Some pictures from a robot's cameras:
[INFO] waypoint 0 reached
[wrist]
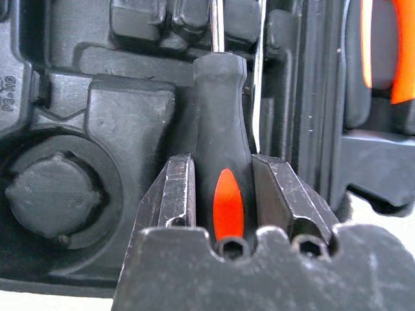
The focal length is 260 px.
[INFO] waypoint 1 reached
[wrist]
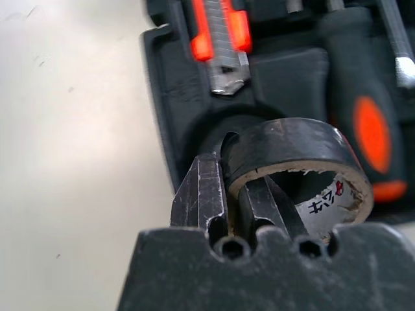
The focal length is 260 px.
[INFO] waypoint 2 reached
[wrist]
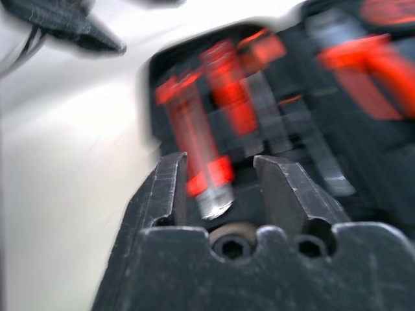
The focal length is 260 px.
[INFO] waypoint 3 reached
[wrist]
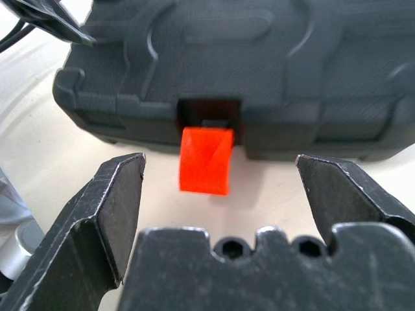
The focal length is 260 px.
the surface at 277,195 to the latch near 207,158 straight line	5.3 centimetres
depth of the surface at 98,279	6.3 centimetres
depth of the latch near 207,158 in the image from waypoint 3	13.9 centimetres
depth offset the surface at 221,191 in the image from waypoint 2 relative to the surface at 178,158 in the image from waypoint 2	9.3 centimetres
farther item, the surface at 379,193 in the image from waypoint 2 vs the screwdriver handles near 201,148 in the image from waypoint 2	the screwdriver handles near 201,148 in the image from waypoint 2
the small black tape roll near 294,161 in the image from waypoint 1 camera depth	6.8 centimetres
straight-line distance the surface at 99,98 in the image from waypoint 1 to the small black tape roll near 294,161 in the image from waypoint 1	12.1 centimetres
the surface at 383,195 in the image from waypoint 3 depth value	6.4 centimetres
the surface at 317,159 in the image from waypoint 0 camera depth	11.7 centimetres
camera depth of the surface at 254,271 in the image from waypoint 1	4.6 centimetres
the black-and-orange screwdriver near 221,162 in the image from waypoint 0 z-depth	8.7 centimetres
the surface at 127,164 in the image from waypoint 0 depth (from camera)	9.4 centimetres
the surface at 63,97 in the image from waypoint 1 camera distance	15.0 centimetres
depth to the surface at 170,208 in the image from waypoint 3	16.8 centimetres
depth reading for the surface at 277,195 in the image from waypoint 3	15.8 centimetres
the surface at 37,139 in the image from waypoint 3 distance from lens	23.7 centimetres
